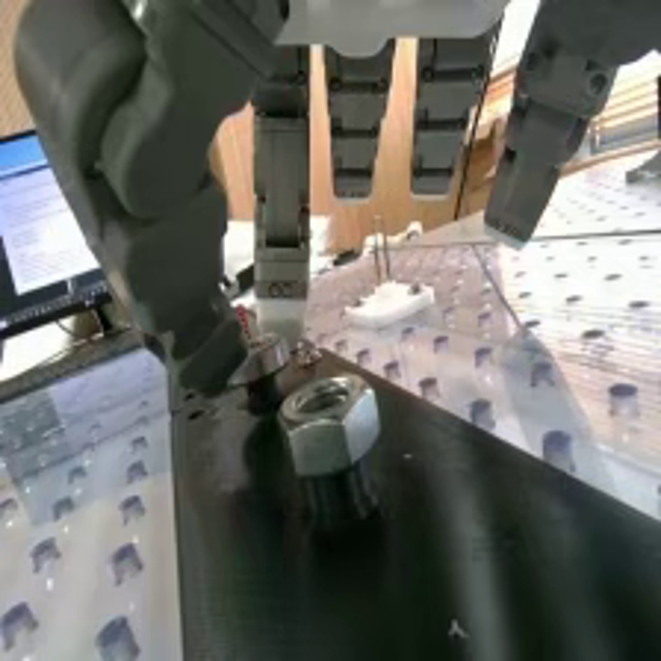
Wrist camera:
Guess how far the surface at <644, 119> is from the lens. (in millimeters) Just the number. 2187
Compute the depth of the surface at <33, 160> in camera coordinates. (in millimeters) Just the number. 894
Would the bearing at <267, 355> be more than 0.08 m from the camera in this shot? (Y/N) Y
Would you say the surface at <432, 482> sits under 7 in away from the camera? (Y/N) Y
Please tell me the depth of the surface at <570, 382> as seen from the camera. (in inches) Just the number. 4.4
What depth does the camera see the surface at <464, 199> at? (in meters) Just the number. 3.379
